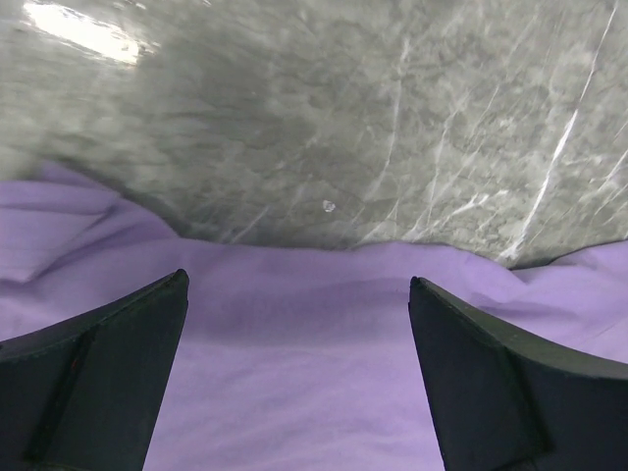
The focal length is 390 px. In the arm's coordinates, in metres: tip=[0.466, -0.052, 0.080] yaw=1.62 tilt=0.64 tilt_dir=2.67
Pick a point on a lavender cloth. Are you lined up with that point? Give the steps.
Lavender cloth: pixel (295, 377)
Where the gripper would land if lowered straight down: (261, 235)
Gap right in the picture: about 0.019 m
Gap up in the picture: about -0.098 m
Picture right, in the arm's axes = (cos(yaw), sin(yaw)) = (cos(1.62), sin(1.62)) = (-0.049, 0.999)
Picture up, in the arm's axes = (-sin(yaw), cos(yaw)) = (-0.999, -0.049)
Move = gap right * picture right + gap up * picture up = 0.019 * (-0.049, 0.999) + (-0.098) * (-0.999, -0.049) = (0.097, 0.024) m
Target = tip + move = (0.466, -0.052) + (0.097, 0.024) = (0.563, -0.028) m
Distance to move = sqrt(0.097^2 + 0.024^2) = 0.100 m
Lined up (within 0.02 m)? 0.100 >= 0.02, so no
